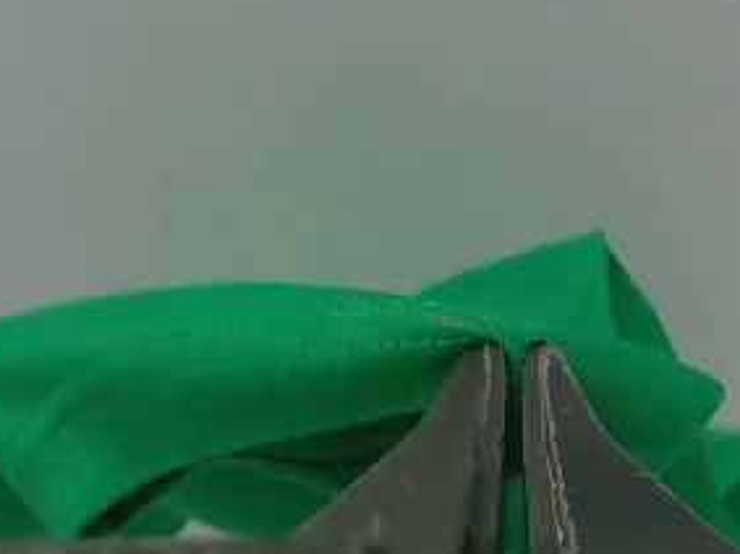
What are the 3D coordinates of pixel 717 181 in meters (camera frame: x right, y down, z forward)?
(0.178, -0.049, 0.507)

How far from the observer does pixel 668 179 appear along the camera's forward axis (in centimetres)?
51.7

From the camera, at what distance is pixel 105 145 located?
2.088 feet

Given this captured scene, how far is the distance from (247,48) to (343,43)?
0.056 m

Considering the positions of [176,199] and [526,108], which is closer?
[526,108]

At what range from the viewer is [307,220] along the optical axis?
0.622m

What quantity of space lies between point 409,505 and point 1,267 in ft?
2.328

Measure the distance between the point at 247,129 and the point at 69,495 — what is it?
422 mm

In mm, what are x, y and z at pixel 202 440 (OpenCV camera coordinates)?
(-27, 27, 177)

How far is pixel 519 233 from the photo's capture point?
1.886 feet

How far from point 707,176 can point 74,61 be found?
0.355 meters

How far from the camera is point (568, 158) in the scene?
52.9 cm

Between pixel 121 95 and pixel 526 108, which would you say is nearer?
pixel 526 108

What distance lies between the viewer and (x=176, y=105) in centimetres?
59.7

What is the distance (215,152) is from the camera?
2.003 feet

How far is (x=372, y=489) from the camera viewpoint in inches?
3.68

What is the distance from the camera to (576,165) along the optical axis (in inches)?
20.91

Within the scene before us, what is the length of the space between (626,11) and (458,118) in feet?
0.361

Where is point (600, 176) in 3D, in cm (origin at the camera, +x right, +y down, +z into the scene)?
(12.1, -5.3, 53.0)

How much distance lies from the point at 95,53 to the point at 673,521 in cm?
55.7
